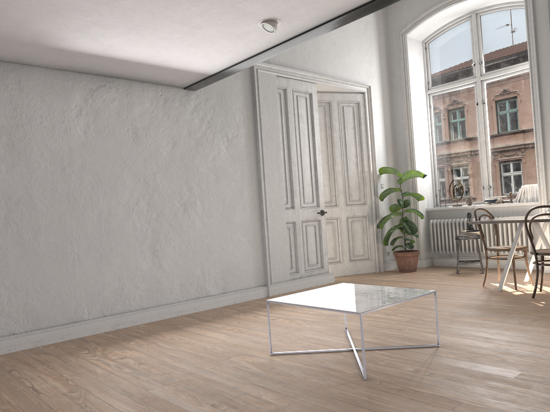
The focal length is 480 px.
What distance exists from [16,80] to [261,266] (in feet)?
10.7

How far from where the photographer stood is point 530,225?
186 inches

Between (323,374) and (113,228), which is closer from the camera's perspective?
(323,374)

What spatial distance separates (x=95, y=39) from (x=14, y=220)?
1.68 m

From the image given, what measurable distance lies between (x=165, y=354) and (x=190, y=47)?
98.8 inches

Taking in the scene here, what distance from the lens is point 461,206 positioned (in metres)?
7.32

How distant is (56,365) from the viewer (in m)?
3.50

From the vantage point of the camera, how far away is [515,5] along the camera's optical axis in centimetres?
687

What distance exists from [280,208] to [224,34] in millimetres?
2749

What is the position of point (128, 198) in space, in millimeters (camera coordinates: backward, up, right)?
(-4759, 119, -1462)

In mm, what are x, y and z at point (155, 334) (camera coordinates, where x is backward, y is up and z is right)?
(-4271, -1117, -1072)

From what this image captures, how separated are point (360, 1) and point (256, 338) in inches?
106

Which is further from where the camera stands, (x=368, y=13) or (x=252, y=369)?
(x=368, y=13)

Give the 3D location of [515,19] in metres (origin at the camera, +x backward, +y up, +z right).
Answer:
(-6.89, 2.77, 3.48)

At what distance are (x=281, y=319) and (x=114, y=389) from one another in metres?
1.94

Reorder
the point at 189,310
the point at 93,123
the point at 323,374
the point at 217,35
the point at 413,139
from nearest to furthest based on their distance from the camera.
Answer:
1. the point at 323,374
2. the point at 217,35
3. the point at 93,123
4. the point at 189,310
5. the point at 413,139

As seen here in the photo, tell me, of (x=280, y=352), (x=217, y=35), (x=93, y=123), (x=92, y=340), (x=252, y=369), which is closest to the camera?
(x=252, y=369)

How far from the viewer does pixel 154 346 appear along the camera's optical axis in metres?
3.85

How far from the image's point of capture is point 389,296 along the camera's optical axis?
3232 mm

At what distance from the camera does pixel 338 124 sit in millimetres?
7283

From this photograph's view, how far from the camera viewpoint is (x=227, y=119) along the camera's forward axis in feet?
18.5

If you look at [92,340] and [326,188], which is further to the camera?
[326,188]

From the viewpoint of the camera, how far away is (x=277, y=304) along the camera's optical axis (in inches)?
209
